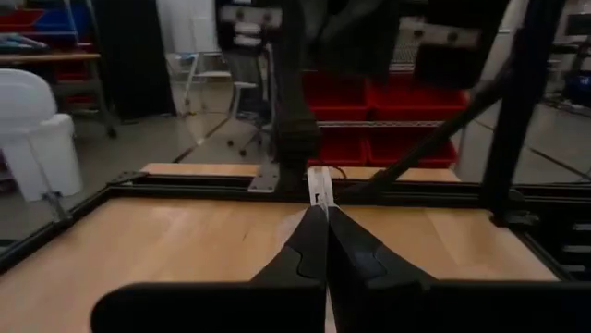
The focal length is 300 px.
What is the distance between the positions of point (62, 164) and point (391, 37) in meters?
2.769

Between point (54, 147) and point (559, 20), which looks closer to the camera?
point (559, 20)

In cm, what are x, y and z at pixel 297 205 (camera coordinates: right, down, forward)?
(0.1, 6.8, 55.4)

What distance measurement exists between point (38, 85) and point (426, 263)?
248.8cm

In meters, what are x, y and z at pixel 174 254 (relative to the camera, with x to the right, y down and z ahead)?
(-0.178, 0.124, 0.430)

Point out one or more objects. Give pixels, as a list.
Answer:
- clear bag (318, 189)

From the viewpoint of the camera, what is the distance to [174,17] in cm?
455.7

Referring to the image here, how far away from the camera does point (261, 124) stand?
313.4 centimetres

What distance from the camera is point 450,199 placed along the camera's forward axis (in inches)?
21.30

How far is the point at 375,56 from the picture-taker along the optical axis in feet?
0.586

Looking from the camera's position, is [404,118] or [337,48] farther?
[404,118]

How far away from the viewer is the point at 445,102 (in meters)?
1.881

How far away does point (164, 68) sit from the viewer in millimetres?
4420

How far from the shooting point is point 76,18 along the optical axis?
385.8cm

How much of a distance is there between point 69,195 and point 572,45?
7.062 meters

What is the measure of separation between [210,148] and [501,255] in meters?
3.160

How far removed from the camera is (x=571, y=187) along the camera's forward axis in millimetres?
564
